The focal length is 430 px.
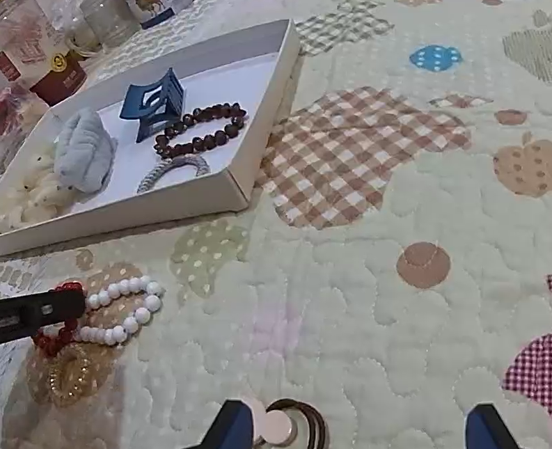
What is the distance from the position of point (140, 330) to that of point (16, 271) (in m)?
0.205

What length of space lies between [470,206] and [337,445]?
0.138m

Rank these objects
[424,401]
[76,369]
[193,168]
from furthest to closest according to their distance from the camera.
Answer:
[193,168]
[76,369]
[424,401]

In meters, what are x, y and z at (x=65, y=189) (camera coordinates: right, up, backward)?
(-0.190, 0.038, -0.352)

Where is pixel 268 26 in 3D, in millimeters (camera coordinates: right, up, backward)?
(-14, 188, -374)

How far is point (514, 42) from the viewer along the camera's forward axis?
28.9cm

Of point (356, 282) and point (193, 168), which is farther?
point (193, 168)

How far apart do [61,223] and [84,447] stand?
166 mm

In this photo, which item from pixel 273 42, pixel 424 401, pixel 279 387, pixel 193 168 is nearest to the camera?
pixel 424 401

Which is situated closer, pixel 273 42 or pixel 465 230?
pixel 465 230

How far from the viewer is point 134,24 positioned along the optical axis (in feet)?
2.192

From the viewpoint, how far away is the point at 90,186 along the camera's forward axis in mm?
345

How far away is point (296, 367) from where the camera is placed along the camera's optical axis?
18.9 centimetres

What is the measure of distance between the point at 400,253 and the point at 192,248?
129mm

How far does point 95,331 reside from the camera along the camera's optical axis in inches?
9.78

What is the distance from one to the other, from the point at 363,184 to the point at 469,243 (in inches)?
2.90

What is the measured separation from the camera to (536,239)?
0.181m

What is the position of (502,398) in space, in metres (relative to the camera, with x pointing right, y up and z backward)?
(0.091, -0.069, -0.144)

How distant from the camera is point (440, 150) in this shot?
9.40 inches

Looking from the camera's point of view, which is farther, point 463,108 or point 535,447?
point 463,108

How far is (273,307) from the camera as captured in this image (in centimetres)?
21.4

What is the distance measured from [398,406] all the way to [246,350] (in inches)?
3.18

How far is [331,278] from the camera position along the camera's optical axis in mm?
211
